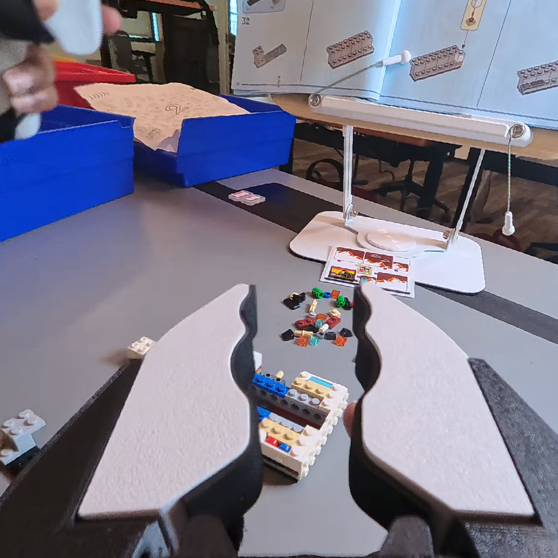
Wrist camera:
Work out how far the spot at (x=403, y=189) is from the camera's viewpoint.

2850 millimeters.

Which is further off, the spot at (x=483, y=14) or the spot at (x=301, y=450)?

The spot at (x=483, y=14).

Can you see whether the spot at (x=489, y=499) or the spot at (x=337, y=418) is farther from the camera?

The spot at (x=337, y=418).

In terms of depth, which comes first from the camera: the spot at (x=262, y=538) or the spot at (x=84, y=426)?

The spot at (x=84, y=426).

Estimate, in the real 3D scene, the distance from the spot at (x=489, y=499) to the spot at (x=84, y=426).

74 millimeters.

